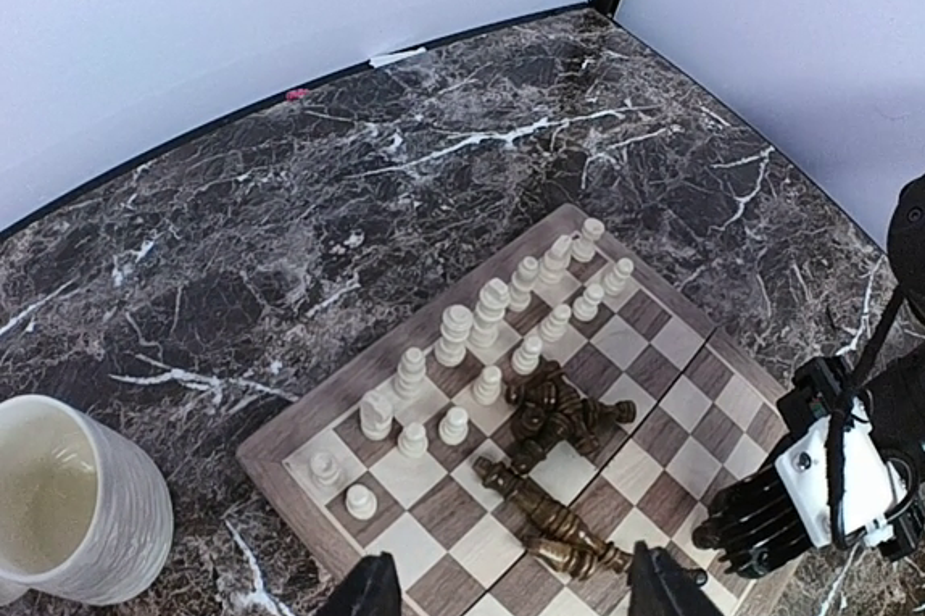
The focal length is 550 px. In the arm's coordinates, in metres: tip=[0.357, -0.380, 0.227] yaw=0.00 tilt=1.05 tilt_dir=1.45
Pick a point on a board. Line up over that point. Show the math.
Board: pixel (485, 608)
Spot straight below the gripper: (432, 608)
Error right in the picture ≈ 0.027 m
Error up in the picture ≈ 0.001 m
Picture right, in the arm's axes = (cos(yaw), sin(yaw)) = (cos(0.00), sin(0.00)) = (1.000, 0.000)
Picture up, in the arm's axes = (-sin(yaw), cos(yaw)) = (0.000, 1.000)
Move = error right × picture right + error up × picture up = 0.027 × (1.000, 0.000) + 0.001 × (0.000, 1.000) = (0.027, 0.001) m
New position = tip + move = (0.357, -0.380) + (0.027, 0.001) = (0.384, -0.379) m
Distance to move = √(0.027² + 0.001²) = 0.027 m
Lined up already (within 0.02 m)? 0.027 ≥ 0.02, so no
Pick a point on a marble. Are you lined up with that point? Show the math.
Marble: pixel (184, 299)
Spot straight below the gripper: (432, 608)
Error right in the picture ≈ -0.177 m
Error up in the picture ≈ 0.175 m
Picture right, in the arm's axes = (cos(yaw), sin(yaw)) = (cos(0.00), sin(0.00)) = (1.000, 0.000)
Picture up, in the arm's axes = (-sin(yaw), cos(yaw)) = (0.000, 1.000)
Move = error right × picture right + error up × picture up = -0.177 × (1.000, 0.000) + 0.175 × (0.000, 1.000) = (-0.177, 0.175) m
New position = tip + move = (0.357, -0.380) + (-0.177, 0.175) = (0.180, -0.205) m
Distance to move = √((-0.177)² + 0.175²) = 0.249 m
Lined up (within 0.02 m)? 0.249 ≥ 0.02, so no
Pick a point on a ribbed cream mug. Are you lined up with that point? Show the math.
Ribbed cream mug: pixel (84, 499)
Spot straight below the gripper: (432, 608)
Error right in the picture ≈ -0.204 m
Error up in the picture ≈ 0.029 m
Picture right, in the arm's axes = (cos(yaw), sin(yaw)) = (cos(0.00), sin(0.00)) = (1.000, 0.000)
Picture up, in the arm's axes = (-sin(yaw), cos(yaw)) = (0.000, 1.000)
Move = error right × picture right + error up × picture up = -0.204 × (1.000, 0.000) + 0.029 × (0.000, 1.000) = (-0.204, 0.029) m
New position = tip + move = (0.357, -0.380) + (-0.204, 0.029) = (0.153, -0.351) m
Distance to move = √((-0.204)² + 0.029²) = 0.206 m
Lined up (within 0.02 m)? 0.206 ≥ 0.02, so no
